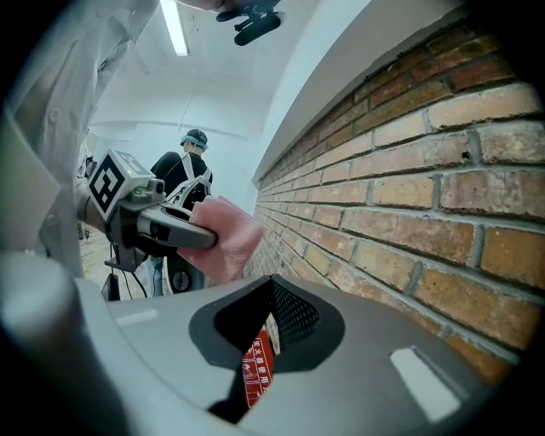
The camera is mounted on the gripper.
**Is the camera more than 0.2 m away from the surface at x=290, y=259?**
yes

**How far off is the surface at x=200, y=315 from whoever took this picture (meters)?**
0.048

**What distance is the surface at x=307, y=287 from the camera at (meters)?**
0.082

